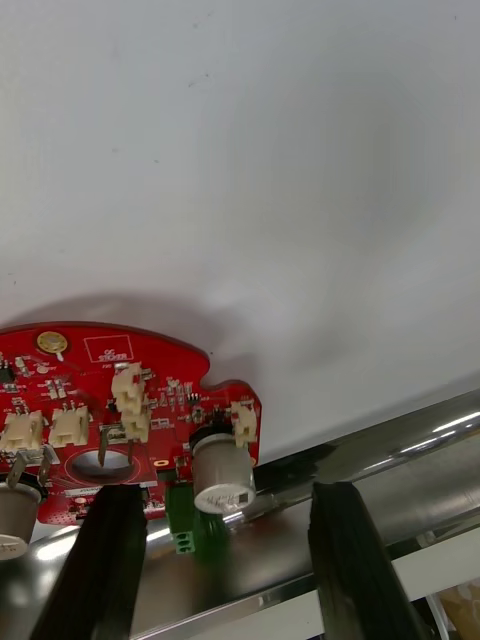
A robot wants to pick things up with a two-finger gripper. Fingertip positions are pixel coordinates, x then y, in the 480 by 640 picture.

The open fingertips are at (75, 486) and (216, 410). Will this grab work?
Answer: No

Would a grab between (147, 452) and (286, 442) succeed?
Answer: Yes

